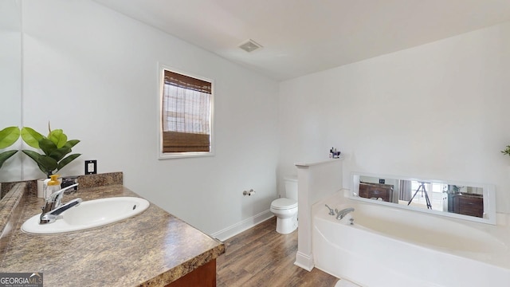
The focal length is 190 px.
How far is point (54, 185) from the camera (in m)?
1.176
